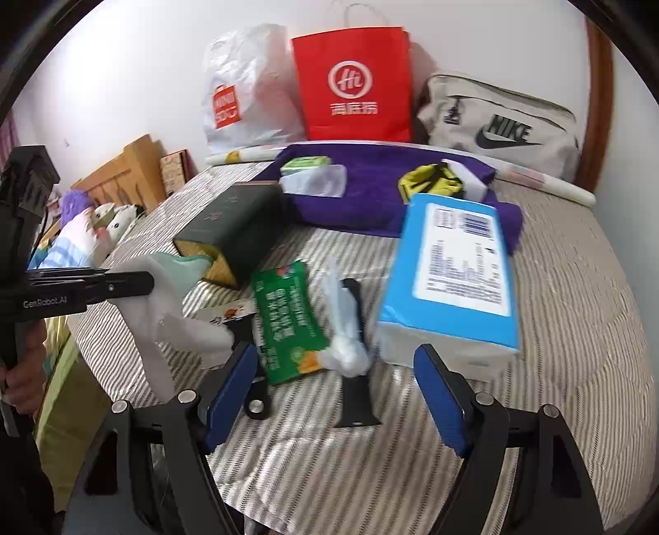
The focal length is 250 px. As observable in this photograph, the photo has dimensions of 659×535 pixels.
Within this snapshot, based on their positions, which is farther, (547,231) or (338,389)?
(547,231)

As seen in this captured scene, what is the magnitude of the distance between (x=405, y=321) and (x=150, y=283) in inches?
7.27

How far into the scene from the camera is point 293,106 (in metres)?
0.480

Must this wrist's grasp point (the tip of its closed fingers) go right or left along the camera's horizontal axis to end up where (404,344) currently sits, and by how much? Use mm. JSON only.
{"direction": "right", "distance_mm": 43}

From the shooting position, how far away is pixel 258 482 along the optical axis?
0.421 ft

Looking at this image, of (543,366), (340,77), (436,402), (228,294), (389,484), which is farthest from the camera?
(340,77)

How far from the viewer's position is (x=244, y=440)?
0.495ft

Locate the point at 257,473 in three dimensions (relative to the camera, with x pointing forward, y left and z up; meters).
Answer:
(0.133, 0.054, -0.135)

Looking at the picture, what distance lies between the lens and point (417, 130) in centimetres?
46.0

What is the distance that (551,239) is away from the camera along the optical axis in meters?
0.256

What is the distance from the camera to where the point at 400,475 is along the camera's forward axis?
12.5 centimetres

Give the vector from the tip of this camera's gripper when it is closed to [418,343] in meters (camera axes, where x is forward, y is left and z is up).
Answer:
(0.016, -0.050, -0.002)

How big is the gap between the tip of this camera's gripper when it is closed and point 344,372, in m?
0.046

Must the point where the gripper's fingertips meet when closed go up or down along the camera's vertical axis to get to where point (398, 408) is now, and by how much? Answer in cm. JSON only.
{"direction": "down", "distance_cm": 5.4}

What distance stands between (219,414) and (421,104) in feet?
1.946

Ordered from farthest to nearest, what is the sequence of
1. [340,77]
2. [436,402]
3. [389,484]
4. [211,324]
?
[340,77], [211,324], [389,484], [436,402]

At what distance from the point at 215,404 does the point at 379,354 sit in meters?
0.142

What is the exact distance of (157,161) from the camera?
76.6 centimetres

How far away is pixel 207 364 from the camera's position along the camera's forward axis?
0.644ft

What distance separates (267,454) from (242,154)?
22.36 inches

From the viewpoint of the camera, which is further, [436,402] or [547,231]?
[547,231]

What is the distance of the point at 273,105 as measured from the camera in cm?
44.6

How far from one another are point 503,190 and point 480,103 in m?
0.177

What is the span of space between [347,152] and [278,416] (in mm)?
421

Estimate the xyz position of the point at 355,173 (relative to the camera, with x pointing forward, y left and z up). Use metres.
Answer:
(0.394, -0.035, 0.175)

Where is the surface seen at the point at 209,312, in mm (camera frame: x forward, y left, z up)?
(234, 127, -34)

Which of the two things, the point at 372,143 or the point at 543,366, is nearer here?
the point at 543,366
